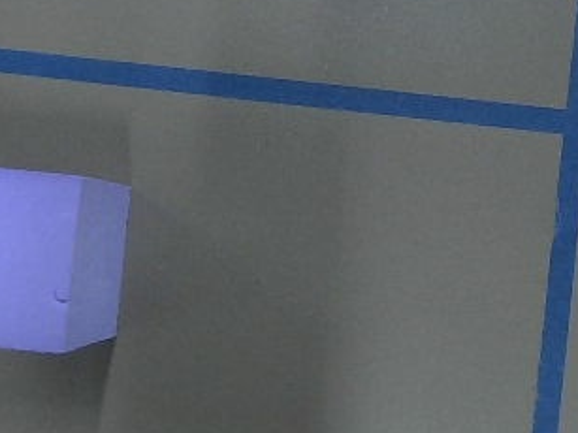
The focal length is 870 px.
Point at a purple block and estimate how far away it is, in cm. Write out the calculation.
Location: (10, 258)
Edges: (0, 348), (17, 170)
Apparent size = sqrt((17 - 0)**2 + (348 - 170)**2) = 179 px
True size ~ 6.0 cm
Depth = focal length * true size / apparent size = 870 * 6.0 / 179 = 29.2 cm
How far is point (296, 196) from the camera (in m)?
0.351
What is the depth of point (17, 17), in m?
0.360
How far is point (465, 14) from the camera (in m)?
0.354
